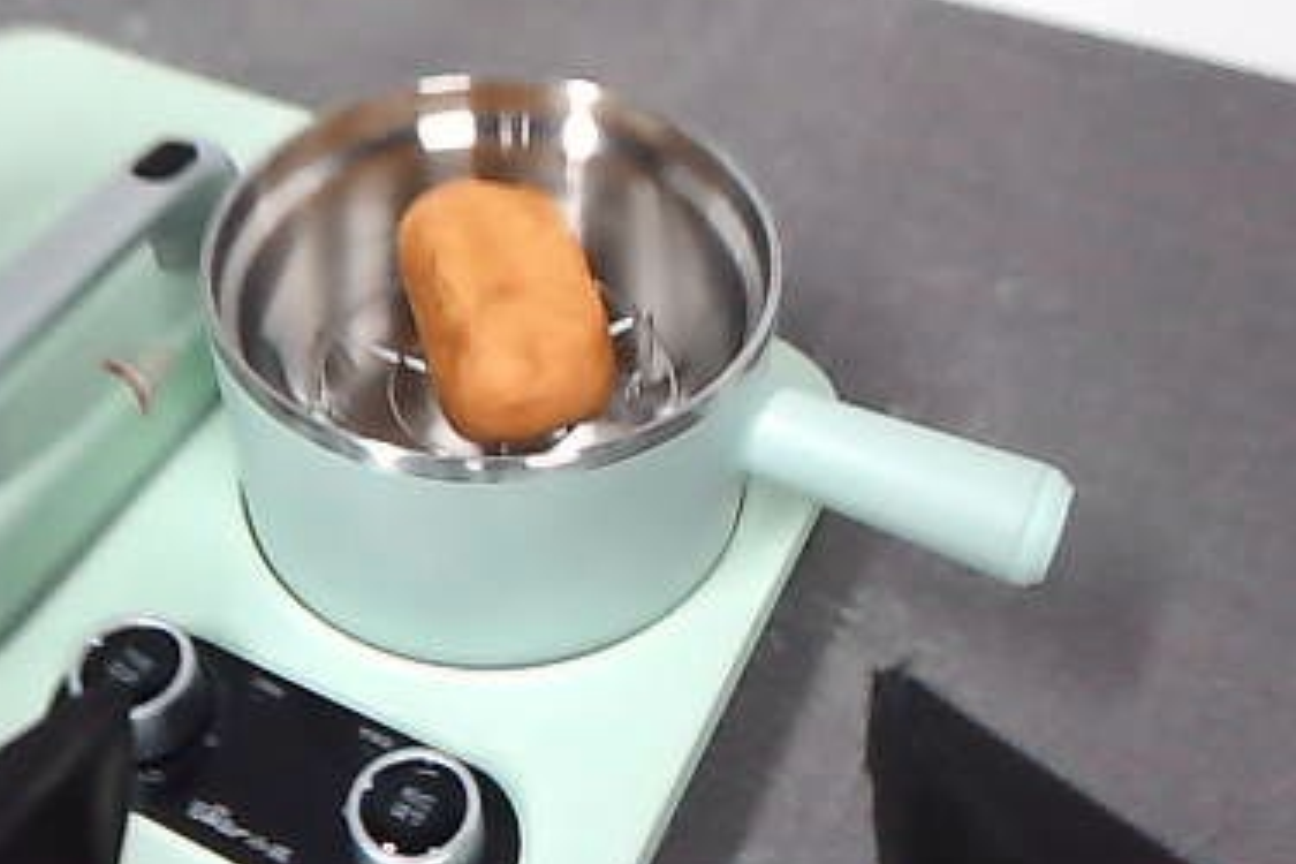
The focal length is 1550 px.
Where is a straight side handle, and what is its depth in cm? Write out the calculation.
Pixel: (921, 482)
Opposite edges: (748, 430), (1063, 535)
Span in pixels = √((1063 - 748)² + (535 - 430)²) = 332 px
True span ≈ 8.0 cm
Depth = focal length × true span / span in pixels = 1550 × 8.0 / 332 = 37.3 cm
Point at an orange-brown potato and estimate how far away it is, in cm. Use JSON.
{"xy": [506, 309], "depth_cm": 40.6}
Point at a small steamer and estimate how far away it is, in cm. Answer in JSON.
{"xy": [368, 381], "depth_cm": 45.2}
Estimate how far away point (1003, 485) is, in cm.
38.6
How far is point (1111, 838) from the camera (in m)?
0.093
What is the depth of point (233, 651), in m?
0.429
